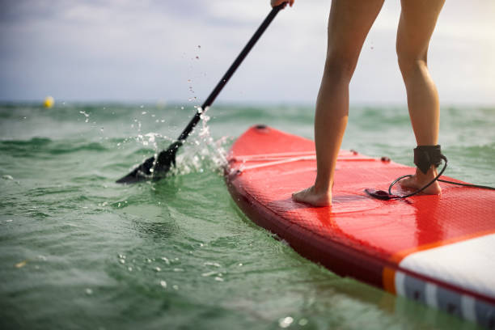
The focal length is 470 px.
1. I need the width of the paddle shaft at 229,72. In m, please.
About 0.02 metres.
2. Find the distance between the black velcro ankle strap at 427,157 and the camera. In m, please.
About 1.34 metres.
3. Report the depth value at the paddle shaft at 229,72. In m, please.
About 1.86 metres.
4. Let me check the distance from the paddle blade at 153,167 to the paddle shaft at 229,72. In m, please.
About 0.58 metres.
